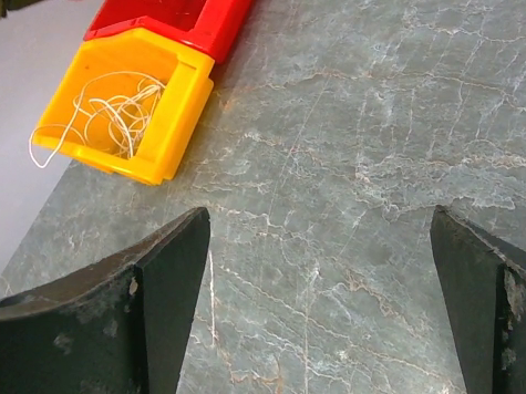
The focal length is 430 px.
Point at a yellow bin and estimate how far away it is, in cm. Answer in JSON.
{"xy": [131, 54], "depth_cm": 40.9}
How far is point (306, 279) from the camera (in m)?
0.257
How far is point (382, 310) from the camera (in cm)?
22.0
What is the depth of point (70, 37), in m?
0.572
